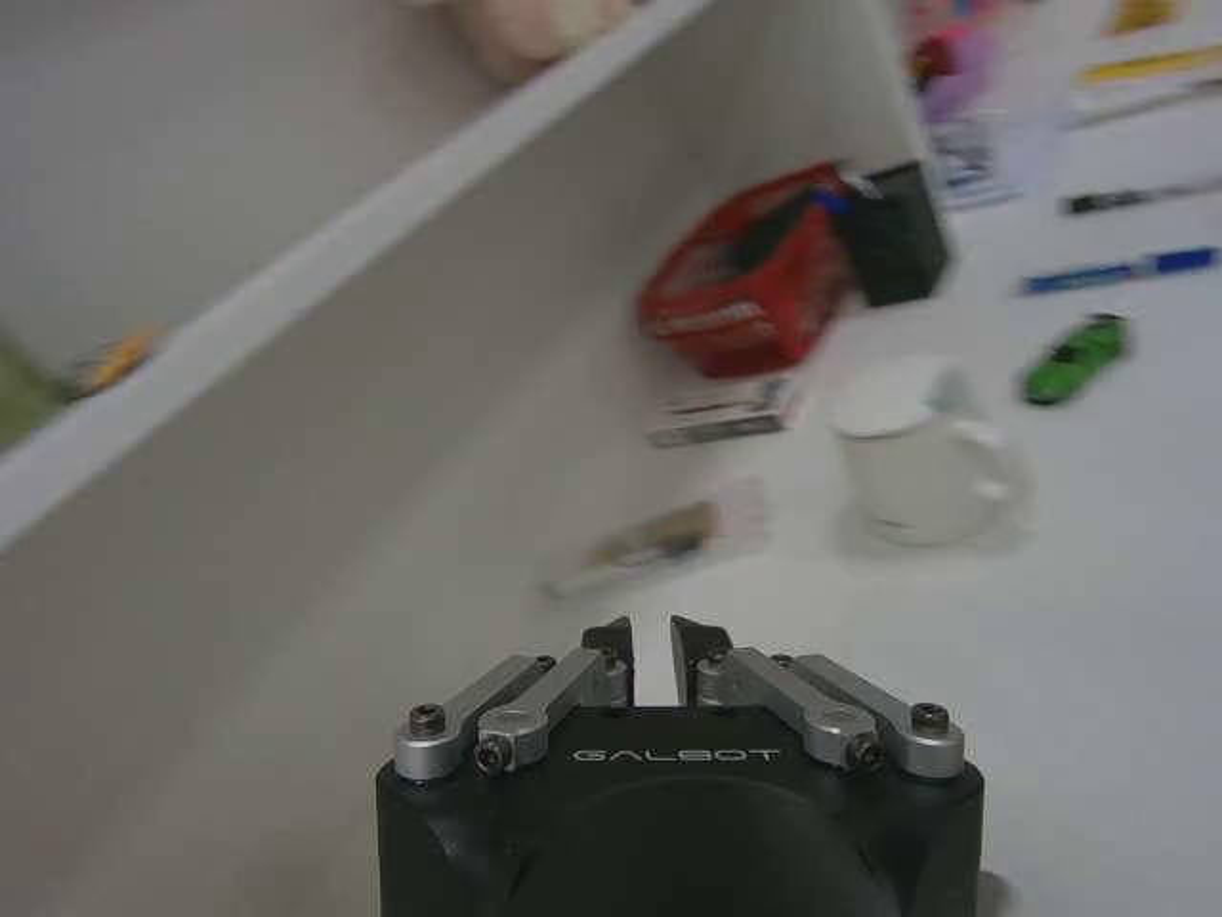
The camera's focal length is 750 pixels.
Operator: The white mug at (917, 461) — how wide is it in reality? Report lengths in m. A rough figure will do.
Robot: Maybe 0.09 m.
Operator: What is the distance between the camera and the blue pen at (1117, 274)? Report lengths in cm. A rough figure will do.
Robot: 58 cm, roughly.
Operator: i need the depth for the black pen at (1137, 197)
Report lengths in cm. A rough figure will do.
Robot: That's 66 cm.
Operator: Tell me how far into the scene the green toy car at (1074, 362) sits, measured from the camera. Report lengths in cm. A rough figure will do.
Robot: It's roughly 52 cm from the lens.
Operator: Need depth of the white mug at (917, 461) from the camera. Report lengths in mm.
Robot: Roughly 440 mm from the viewpoint.
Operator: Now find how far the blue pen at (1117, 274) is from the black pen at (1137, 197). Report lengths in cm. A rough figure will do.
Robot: Around 13 cm, point to point.
